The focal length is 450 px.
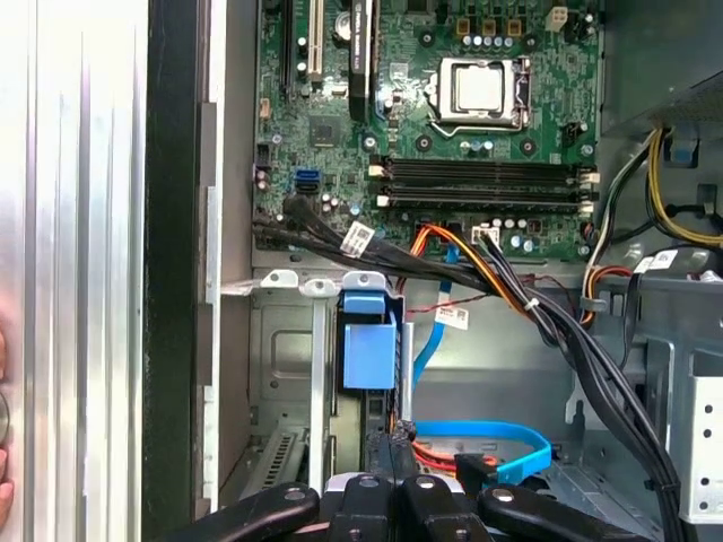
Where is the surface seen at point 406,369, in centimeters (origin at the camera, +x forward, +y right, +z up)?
(19.2, 2.0, -4.0)

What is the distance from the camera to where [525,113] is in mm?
317

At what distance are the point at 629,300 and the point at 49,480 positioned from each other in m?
0.433

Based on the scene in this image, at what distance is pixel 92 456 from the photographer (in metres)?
0.343

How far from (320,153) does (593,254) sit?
20.5cm

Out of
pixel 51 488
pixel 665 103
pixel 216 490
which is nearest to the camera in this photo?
pixel 216 490

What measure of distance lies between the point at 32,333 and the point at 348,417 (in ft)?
0.949

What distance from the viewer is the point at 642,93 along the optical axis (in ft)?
0.933

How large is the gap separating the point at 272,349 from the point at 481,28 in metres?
0.278

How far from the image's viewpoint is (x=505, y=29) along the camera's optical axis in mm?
316

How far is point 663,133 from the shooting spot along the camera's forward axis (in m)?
0.309

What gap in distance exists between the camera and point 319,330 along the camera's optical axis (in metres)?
0.184

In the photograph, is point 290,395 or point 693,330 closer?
point 693,330

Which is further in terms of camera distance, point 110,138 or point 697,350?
point 110,138

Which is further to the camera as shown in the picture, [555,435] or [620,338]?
[555,435]

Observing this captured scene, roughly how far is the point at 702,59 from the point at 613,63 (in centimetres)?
9.3

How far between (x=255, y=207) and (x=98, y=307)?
147mm

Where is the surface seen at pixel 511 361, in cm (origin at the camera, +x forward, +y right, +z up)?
(34.3, 11.6, -6.5)

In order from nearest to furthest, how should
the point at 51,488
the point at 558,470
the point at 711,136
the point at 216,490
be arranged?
the point at 216,490 → the point at 558,470 → the point at 711,136 → the point at 51,488

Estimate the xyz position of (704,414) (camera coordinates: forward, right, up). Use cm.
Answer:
(17.9, 13.9, -5.6)

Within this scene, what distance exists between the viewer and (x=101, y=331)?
13.37 inches

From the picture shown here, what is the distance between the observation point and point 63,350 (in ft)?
1.115

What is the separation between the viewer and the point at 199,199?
16.7cm
